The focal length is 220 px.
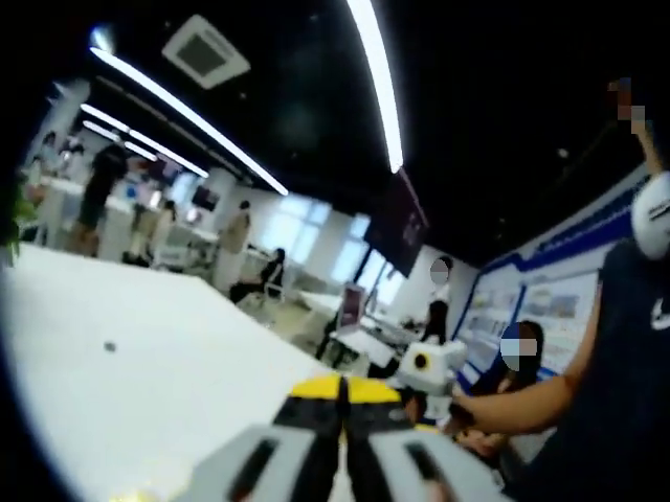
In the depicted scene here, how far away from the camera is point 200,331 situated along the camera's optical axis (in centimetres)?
58.1

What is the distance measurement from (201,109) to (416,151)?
3712 mm

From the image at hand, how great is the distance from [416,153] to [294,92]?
1731 mm

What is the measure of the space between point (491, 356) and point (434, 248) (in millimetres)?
2685

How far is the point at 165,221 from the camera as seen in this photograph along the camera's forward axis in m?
1.787

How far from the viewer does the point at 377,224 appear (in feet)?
2.634

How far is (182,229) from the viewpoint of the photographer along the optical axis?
205.8 centimetres

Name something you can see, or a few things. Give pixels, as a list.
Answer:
- white table (126, 366)

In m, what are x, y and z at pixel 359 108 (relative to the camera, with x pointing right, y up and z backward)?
(0.173, 1.927, -2.055)

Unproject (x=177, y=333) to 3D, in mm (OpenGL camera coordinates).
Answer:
(-494, -182, -488)

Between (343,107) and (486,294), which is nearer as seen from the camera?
(343,107)

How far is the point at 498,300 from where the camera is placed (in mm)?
2392

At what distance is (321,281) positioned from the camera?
4.486 meters

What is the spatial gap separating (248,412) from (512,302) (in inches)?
105.93

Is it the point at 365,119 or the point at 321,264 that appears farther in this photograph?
the point at 321,264

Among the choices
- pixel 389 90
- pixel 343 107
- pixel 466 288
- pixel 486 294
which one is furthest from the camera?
pixel 466 288

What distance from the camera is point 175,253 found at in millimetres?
2018

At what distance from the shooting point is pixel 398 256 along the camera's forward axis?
3.418 feet
